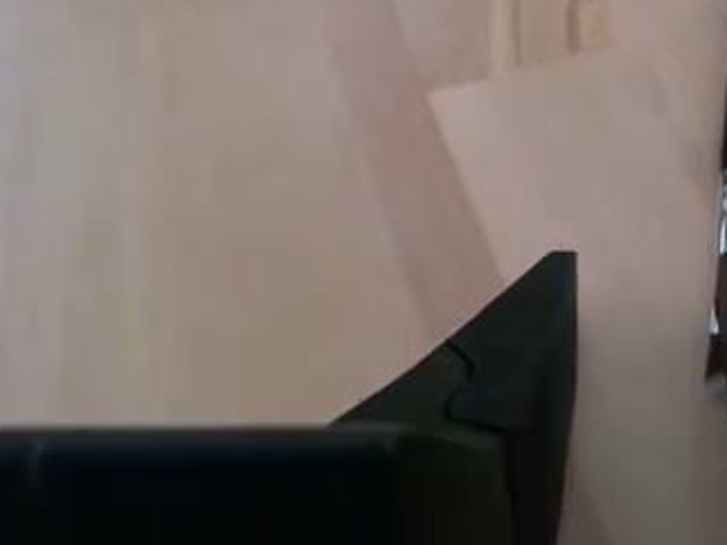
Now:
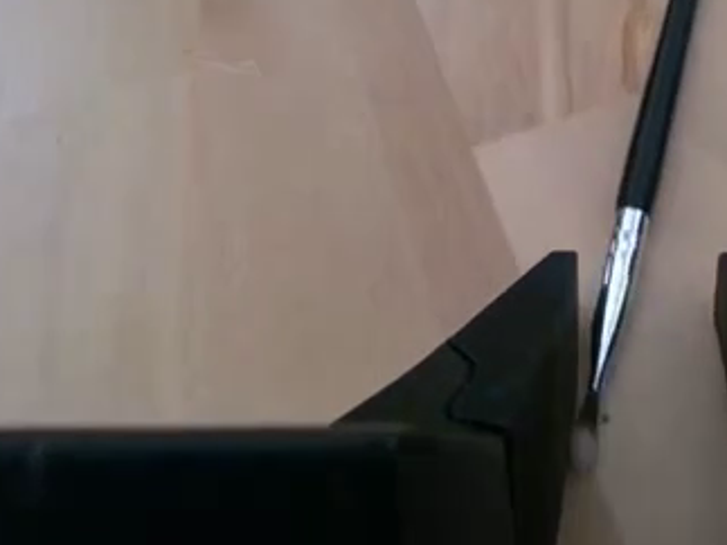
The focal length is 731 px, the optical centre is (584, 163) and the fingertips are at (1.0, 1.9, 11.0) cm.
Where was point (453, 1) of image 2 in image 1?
out of view
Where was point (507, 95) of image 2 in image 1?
[461, 54]
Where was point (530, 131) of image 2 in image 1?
[482, 81]
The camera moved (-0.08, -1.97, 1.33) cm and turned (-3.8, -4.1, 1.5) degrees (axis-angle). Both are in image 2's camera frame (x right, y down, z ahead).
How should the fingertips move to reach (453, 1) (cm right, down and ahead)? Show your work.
Same point in image 1: out of view, so can't triangulate
Estimated depth ~ 15.9 cm
Right of the camera = (x - centre x) * depth / focal length = (453 - 584) * 15.9 / 731 = -2.8 cm
Down from the camera = (y - centre y) * depth / focal length = (1 - 163) * 15.9 / 731 = -3.5 cm
From the fingertips = (right, down, depth) - fingertips = (-2.8, -3.5, 15.9) - (1.0, 1.9, 11.0) = (-3.8, -5.4, 4.9) cm
Would the fingertips close on that exact spot? no
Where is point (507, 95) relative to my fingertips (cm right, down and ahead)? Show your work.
Same point in image 1: (461, 54)
Lens distortion: small
Corrected for the turn = (461, 54) rotated by (3.8, 4.1, -1.5) degrees = (510, 8)
Disparity in y = 8 - 95 = -87 px
Pixels from centre = 8 - 163 = -155 px
Depth = (focal length * move down - pixels from centre * move ahead) / disparity = (731 * (-1.97) - (-155) * 1.33) / (-87) = (-1440.07 - (-206.15)) / (-87) = -1233.92 / (-87) = 14.2 cm
Right of the camera = (x - centre x) * depth / focal length = (507 - 584) * 14.2 / 731 = -1.5 cm
Down from the camera = (y - centre y) * depth / focal length = (95 - 163) * 14.2 / 731 = -1.3 cm
From the fingertips = (right, down, depth) - fingertips = (-1.5, -1.3, 14.2) - (1.0, 1.9, 11.0) = (-2.5, -3.2, 3.2) cm
Would the fingertips close on that exact spot? no
